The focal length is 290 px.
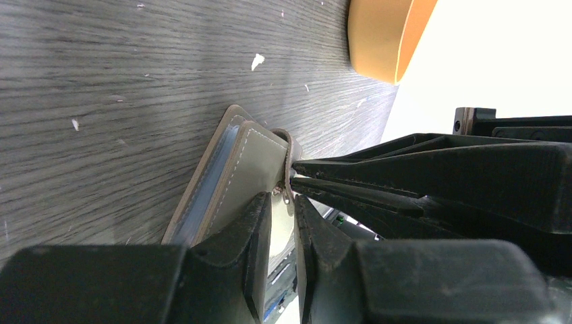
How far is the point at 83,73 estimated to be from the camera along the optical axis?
74mm

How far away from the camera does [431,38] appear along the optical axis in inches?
21.50

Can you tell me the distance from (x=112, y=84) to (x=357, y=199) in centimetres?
10.4

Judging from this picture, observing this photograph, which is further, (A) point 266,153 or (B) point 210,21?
(A) point 266,153

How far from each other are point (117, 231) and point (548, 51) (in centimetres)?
65.3

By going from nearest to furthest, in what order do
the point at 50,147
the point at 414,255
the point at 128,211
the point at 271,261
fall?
the point at 414,255, the point at 50,147, the point at 128,211, the point at 271,261

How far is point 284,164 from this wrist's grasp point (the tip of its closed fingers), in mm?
18

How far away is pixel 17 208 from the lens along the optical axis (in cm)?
7.2

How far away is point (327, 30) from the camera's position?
0.191 metres

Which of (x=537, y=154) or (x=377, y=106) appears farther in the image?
(x=377, y=106)

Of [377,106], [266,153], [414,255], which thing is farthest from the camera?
[377,106]

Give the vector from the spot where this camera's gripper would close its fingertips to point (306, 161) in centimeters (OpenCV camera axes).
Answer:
(1.4, -1.9, 1.1)

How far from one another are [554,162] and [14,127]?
0.427 ft

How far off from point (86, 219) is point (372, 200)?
0.107 meters

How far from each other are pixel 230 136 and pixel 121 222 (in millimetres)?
53

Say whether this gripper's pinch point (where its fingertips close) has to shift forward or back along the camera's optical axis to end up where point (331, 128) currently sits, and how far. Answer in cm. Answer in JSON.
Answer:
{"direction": "forward", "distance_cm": 12.8}

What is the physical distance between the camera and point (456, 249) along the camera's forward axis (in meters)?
0.034

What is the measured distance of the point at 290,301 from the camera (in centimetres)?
36.5

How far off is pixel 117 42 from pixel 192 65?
0.094 feet

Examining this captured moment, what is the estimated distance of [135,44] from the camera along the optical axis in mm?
83

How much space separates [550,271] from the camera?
0.083 meters

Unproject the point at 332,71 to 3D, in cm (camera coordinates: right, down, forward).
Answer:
(3.6, -7.2, 22.6)

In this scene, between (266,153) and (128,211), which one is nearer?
(128,211)

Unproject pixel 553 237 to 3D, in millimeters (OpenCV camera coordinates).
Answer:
(78, 22, 84)

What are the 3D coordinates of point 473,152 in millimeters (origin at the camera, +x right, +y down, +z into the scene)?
(61, -4, 94)

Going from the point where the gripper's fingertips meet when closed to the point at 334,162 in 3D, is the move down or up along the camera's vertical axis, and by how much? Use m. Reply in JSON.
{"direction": "up", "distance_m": 0.019}

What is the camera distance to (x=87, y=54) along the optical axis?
7.3 centimetres
